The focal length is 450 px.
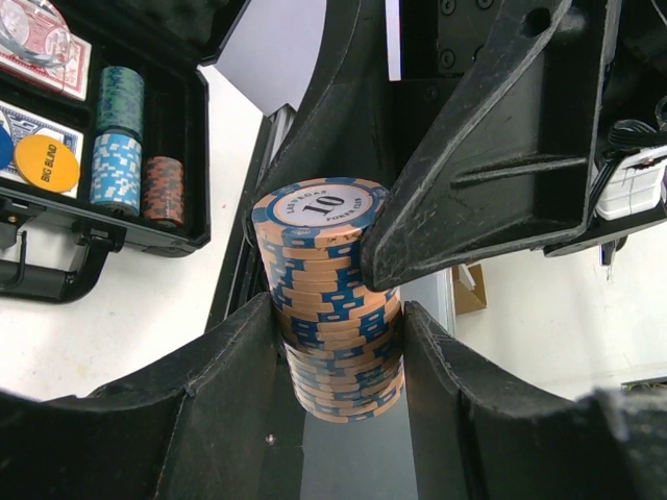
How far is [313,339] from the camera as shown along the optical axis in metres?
0.127

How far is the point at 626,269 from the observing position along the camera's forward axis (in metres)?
1.982

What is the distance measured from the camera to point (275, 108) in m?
0.716

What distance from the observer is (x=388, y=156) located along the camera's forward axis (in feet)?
0.622

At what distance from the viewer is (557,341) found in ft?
6.754

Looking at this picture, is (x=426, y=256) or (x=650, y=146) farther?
(x=650, y=146)

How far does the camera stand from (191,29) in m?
0.494

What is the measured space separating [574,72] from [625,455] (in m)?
0.129

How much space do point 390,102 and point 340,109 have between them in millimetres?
31

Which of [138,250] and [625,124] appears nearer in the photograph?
[625,124]

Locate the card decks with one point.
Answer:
[27, 48]

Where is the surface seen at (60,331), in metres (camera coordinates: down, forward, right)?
(0.065, 0.364, -0.215)

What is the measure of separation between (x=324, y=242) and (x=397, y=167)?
0.095 meters

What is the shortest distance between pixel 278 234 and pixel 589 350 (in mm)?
2236

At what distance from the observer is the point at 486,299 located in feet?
7.670

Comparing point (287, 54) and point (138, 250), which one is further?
point (287, 54)

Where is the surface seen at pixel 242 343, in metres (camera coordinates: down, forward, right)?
(0.021, 0.102, -0.020)

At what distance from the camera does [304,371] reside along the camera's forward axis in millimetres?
137

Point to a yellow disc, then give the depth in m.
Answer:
(46, 161), 0.364 m
